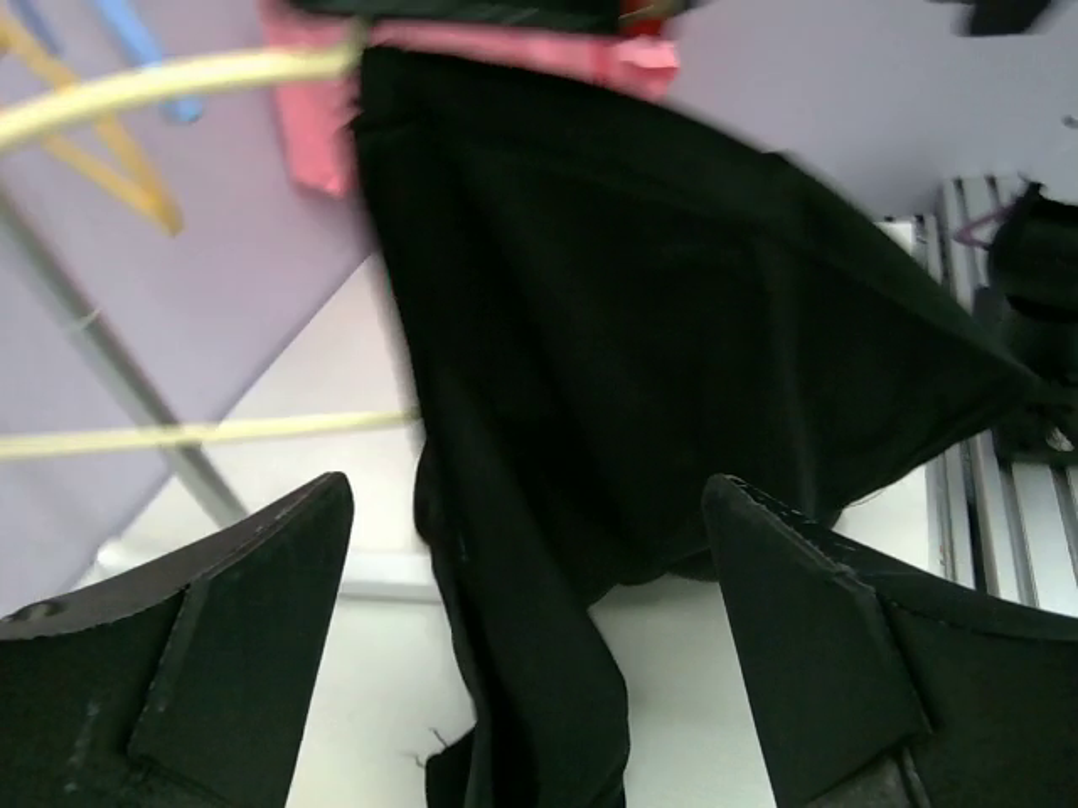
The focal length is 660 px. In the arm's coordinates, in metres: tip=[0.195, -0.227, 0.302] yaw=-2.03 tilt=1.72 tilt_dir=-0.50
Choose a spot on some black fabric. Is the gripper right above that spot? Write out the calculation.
Black fabric: at (645, 310)
Going straight down, the gripper lands: below the image
Error right in the image ~ 0.032 m
Error up in the image ~ 0.084 m
Image right, in the arm's axes = (cos(yaw), sin(yaw)) = (cos(-2.03), sin(-2.03)) = (-0.443, -0.896)
Image up, in the arm's axes = (-sin(yaw), cos(yaw)) = (0.896, -0.443)
Move = error right * image right + error up * image up = 0.032 * (-0.443, -0.896) + 0.084 * (0.896, -0.443) = (0.061, -0.066) m
New position = tip + move = (0.195, -0.227) + (0.061, -0.066) = (0.256, -0.293) m
Distance to move = sqrt(0.061**2 + (-0.066)**2) = 0.090 m
Lined up (within 0.02 m)? 0.090 >= 0.02, so no
